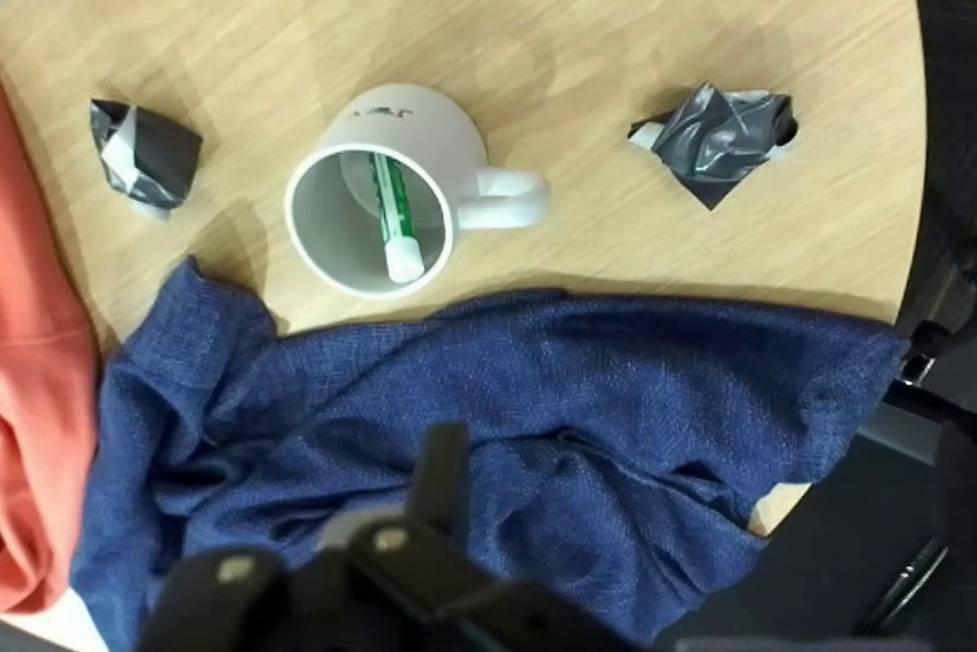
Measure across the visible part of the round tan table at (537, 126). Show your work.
True span ≈ 55.5 cm
Opposite edges: (24, 137), (926, 118)
Span in pixels = √((926 - 24)² + (137 - 118)²) = 902 px
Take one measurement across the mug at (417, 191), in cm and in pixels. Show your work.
True span ≈ 12.5 cm
Opposite edges: (334, 285), (474, 127)
Span in pixels = √((474 - 334)² + (285 - 127)²) = 211 px
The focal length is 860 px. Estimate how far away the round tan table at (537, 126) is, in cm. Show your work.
Distance from the camera = focal length · true span / span in pixels = 860 · 55.5 / 902 = 52.9 cm
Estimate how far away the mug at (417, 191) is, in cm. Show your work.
Distance from the camera = focal length · true span / span in pixels = 860 · 12.5 / 211 = 50.9 cm
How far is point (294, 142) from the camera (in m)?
0.536
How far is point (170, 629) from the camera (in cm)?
9.6
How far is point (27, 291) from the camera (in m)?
0.576
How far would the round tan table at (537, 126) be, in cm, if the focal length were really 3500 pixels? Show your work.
Distance from the camera = focal length · true span / span in pixels = 3500 · 55.5 / 902 = 215.4 cm
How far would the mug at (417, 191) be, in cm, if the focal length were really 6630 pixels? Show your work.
Distance from the camera = focal length · true span / span in pixels = 6630 · 12.5 / 211 = 392.8 cm
